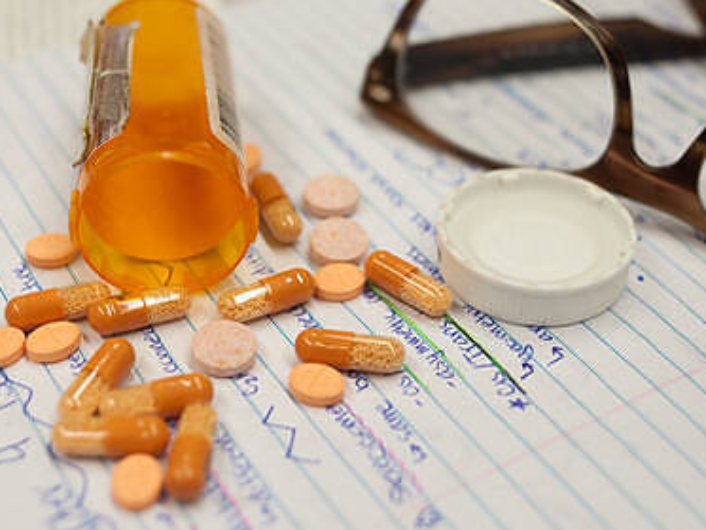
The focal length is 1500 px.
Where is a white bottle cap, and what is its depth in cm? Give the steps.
Position in the image: (534, 247)
Opposite edges: (436, 231), (631, 258)
Apparent size = √((631 - 436)² + (258 - 231)²) = 197 px
Physical size ≈ 3.8 cm
Depth = focal length · physical size / apparent size = 1500 · 3.8 / 197 = 28.9 cm
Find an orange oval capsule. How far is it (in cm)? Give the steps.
Position in the image: (112, 436)
Opposite edges: (53, 440), (169, 432)
Apparent size = √((169 - 53)² + (440 - 432)²) = 116 px
Physical size ≈ 2.0 cm
Depth = focal length · physical size / apparent size = 1500 · 2.0 / 116 = 25.9 cm
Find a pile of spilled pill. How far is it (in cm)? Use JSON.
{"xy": [212, 341], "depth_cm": 27.2}
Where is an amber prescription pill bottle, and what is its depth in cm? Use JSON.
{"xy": [159, 148], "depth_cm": 27.3}
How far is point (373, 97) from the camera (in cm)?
33.3
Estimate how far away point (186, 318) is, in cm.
28.1
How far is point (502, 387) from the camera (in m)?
0.267
